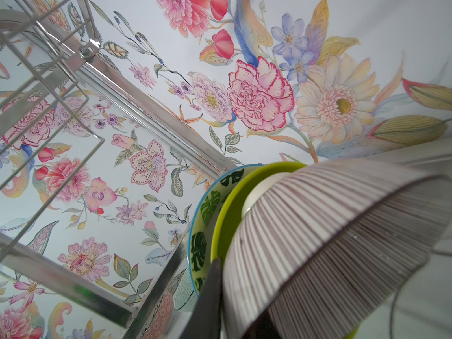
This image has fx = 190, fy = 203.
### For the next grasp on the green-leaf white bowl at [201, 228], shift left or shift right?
Left, as far as I can tell.

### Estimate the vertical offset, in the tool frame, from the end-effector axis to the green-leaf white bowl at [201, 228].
It's 2.1 cm down.

